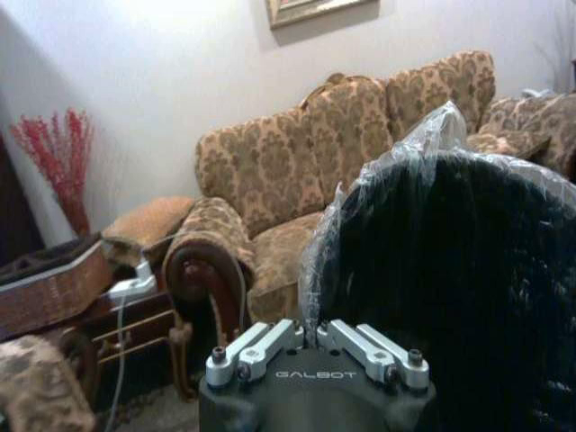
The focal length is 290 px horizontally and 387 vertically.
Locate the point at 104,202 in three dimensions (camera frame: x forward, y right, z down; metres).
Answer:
(2.005, -1.289, -0.082)

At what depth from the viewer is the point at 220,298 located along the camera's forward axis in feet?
4.263

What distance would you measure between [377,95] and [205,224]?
1.264 meters

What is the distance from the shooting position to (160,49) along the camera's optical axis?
190.1 cm

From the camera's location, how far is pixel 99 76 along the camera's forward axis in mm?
1868

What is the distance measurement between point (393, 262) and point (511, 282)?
0.097 meters

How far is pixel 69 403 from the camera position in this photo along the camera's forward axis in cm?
78.3

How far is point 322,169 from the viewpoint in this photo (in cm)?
186.4

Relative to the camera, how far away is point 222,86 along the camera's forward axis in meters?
2.004

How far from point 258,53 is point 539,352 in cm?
204.5

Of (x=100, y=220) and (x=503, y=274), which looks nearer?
(x=503, y=274)

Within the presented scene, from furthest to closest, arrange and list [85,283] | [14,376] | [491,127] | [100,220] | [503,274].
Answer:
[100,220]
[491,127]
[85,283]
[14,376]
[503,274]

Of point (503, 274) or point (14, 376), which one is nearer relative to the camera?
point (503, 274)

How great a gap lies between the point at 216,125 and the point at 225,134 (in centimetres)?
28.6

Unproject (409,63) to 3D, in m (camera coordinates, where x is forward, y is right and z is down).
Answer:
(2.172, 0.879, -0.871)

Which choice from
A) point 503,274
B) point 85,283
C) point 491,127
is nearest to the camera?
point 503,274

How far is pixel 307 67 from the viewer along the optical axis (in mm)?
2076

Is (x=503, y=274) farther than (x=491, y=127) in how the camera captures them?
No

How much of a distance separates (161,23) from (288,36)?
2.729 ft

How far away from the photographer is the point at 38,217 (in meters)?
1.960

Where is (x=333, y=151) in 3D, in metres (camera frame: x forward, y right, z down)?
(1.869, 0.269, -0.322)

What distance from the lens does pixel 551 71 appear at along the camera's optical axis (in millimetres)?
2368

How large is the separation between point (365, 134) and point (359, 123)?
6.6cm
